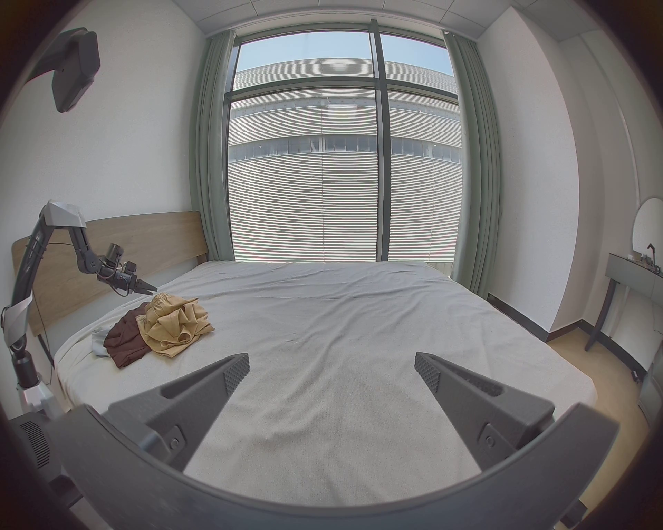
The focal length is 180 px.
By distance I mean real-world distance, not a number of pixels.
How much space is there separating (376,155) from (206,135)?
1.52m

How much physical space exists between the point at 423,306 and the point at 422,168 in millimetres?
1241

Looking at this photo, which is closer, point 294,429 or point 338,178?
point 294,429

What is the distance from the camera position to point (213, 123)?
110.7 cm

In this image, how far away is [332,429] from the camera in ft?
0.88

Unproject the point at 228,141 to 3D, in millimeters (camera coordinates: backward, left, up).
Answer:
(-1356, 983, 1186)

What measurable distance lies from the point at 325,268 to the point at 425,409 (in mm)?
1077

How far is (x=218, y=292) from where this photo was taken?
2.844 feet

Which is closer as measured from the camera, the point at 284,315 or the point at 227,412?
the point at 227,412

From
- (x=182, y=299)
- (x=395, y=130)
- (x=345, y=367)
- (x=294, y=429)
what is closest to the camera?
(x=294, y=429)

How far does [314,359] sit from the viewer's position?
461mm

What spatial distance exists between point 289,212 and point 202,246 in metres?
0.86

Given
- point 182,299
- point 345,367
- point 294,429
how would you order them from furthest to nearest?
point 182,299 > point 345,367 > point 294,429

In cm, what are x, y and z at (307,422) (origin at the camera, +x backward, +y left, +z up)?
(-28.5, 4.6, -31.5)

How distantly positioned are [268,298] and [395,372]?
639mm

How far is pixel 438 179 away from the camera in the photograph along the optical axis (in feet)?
4.37

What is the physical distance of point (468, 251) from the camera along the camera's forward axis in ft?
4.38

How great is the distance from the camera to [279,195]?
1.49 metres

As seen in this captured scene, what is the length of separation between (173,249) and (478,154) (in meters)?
2.61

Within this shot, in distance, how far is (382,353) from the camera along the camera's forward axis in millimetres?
472

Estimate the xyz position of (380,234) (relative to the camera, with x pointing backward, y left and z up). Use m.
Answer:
(-1.492, -0.427, 0.265)

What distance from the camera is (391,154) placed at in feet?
4.27

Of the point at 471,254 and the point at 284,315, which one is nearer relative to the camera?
the point at 284,315
